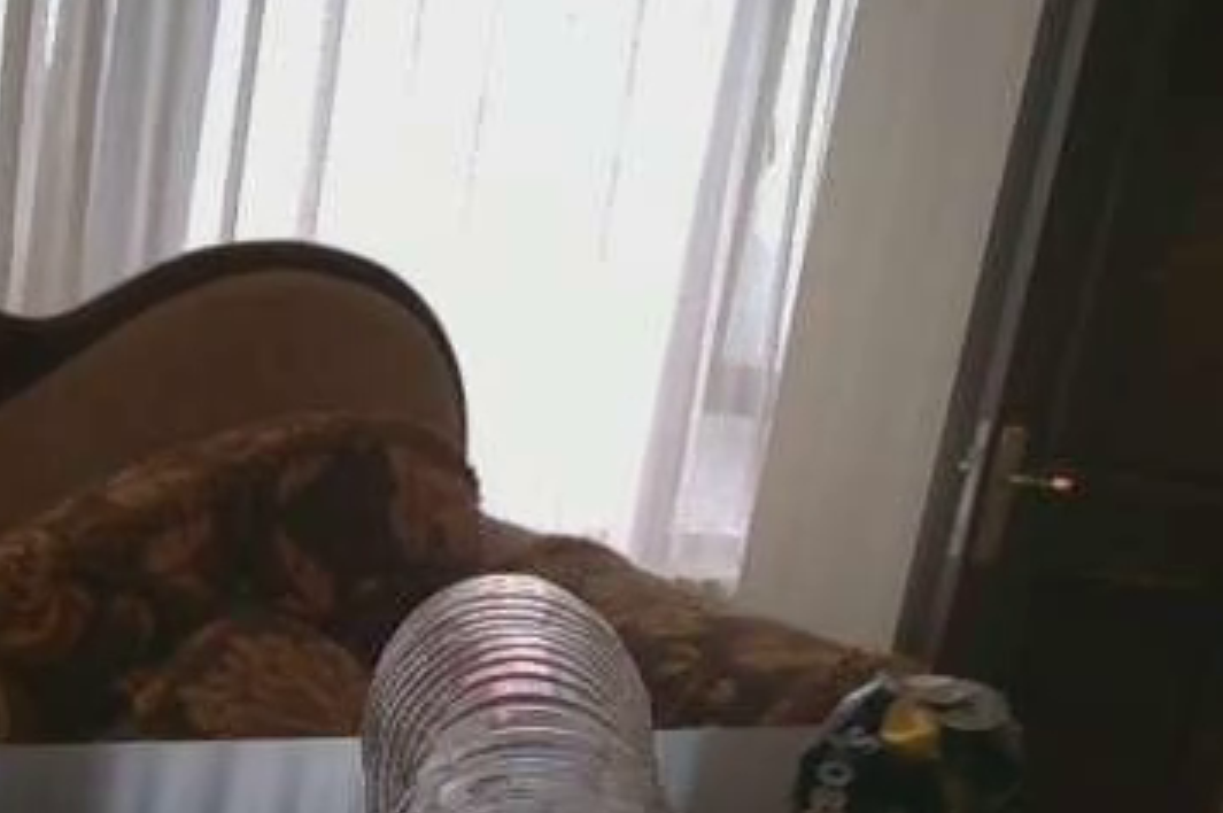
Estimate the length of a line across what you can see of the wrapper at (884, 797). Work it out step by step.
Real size ≈ 8.9 cm
Opposite edges: (793, 800), (1013, 793)
Apparent size = √((1013 - 793)² + (800 - 793)²) = 220 px
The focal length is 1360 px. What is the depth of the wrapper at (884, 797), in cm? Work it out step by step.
Depth = focal length × real size / apparent size = 1360 × 8.9 / 220 = 55.0 cm
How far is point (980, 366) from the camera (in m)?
2.24
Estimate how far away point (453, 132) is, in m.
2.66
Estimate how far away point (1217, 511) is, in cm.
240.1
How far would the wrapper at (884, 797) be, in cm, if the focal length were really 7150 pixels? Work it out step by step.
Depth = focal length × real size / apparent size = 7150 × 8.9 / 220 = 289.2 cm
